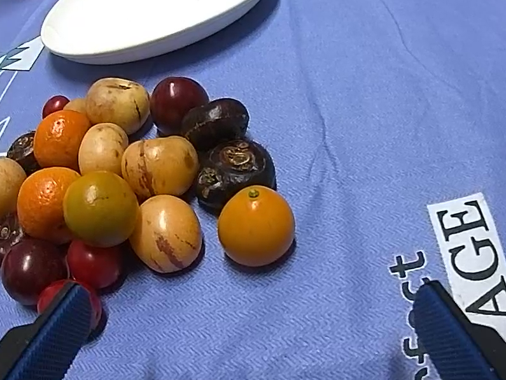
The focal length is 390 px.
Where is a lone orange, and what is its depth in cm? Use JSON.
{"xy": [255, 226], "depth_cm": 18.0}
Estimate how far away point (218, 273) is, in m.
0.20
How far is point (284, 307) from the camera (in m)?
0.18
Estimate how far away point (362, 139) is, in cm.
23.8
